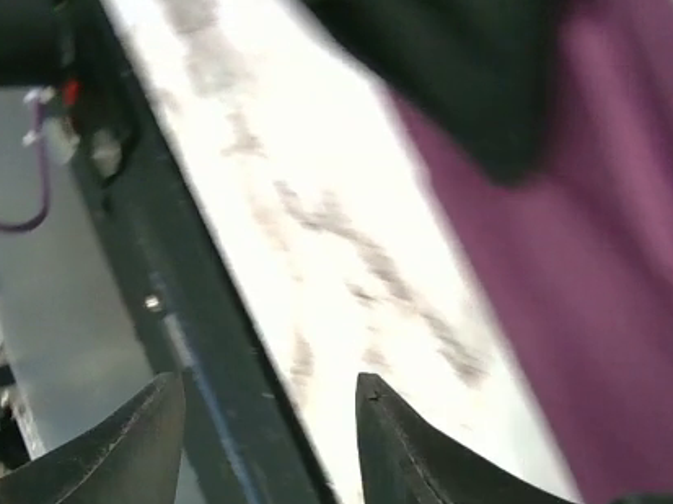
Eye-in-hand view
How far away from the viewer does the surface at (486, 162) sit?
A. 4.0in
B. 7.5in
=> B. 7.5in
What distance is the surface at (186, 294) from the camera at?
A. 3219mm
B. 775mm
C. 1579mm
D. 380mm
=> D. 380mm
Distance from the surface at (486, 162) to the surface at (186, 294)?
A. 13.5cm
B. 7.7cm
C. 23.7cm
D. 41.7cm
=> C. 23.7cm
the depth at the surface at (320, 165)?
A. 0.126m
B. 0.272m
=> B. 0.272m
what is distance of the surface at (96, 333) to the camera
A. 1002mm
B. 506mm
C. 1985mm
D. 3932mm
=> B. 506mm
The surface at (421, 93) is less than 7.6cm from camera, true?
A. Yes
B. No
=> B. No
